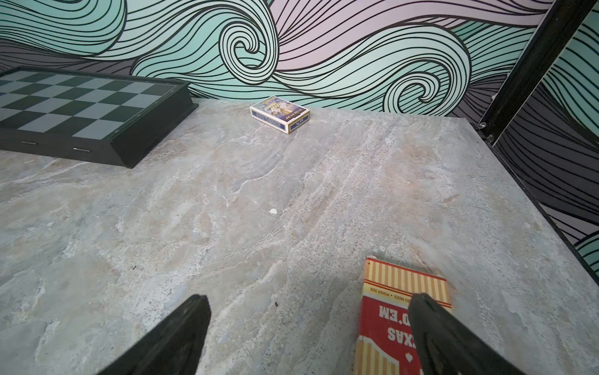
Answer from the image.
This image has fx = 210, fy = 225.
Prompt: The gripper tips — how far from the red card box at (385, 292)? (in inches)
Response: 3.7 inches.

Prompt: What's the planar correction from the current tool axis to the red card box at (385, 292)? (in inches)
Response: Right: 2.4 inches, down: 2.1 inches.

